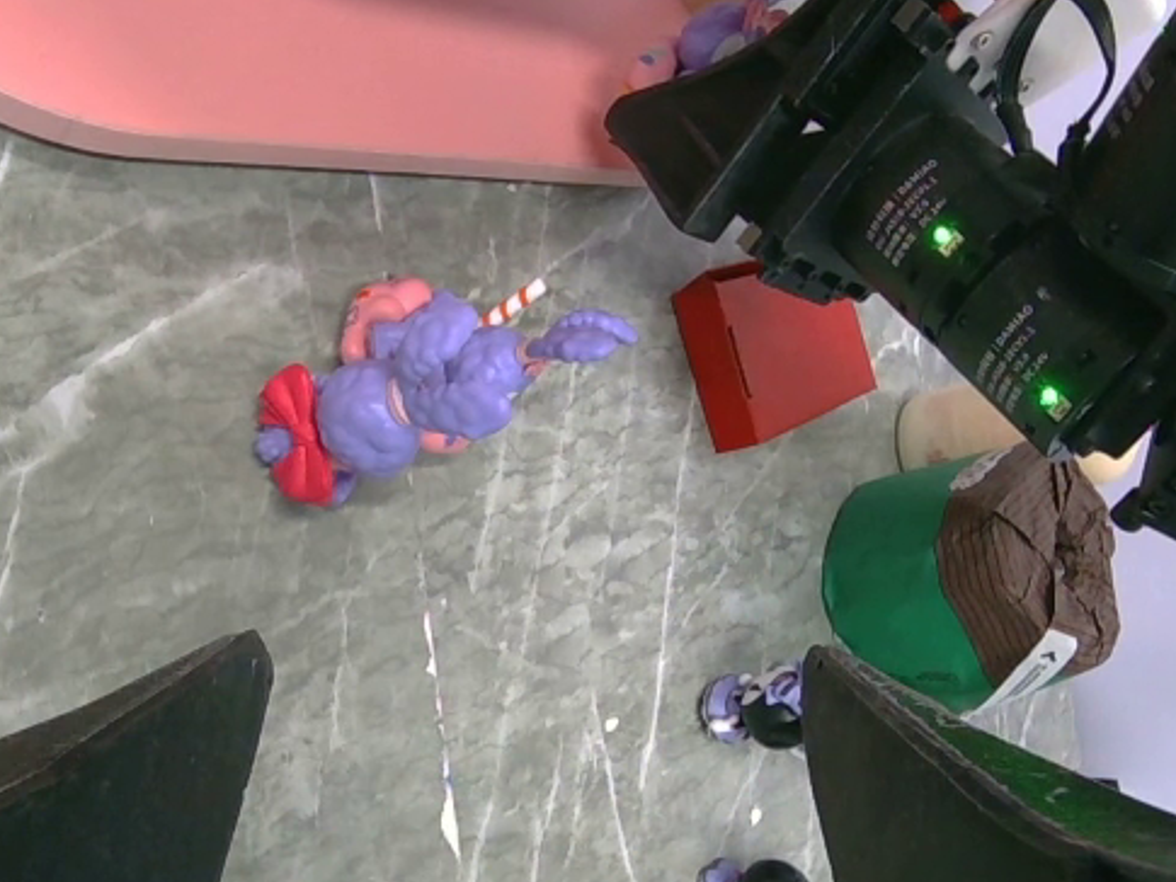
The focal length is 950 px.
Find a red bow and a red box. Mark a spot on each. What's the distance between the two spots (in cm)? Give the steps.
Red bow: pixel (304, 473), depth ~ 29.3 cm
Red box: pixel (777, 359), depth ~ 46.5 cm
Difference across the image ~ 19.7 cm
Depth difference = 46.5 - 29.3 = 17.2 cm
Straight-line distance = sqrt(difference across the image**2 + depth difference**2) = sqrt(19.7**2 + 17.2**2) = 26.2 cm
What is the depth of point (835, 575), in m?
0.512
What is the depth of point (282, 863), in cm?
29.2
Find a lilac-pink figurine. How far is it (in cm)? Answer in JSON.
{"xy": [427, 381], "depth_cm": 26.9}
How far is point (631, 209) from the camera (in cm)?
44.7
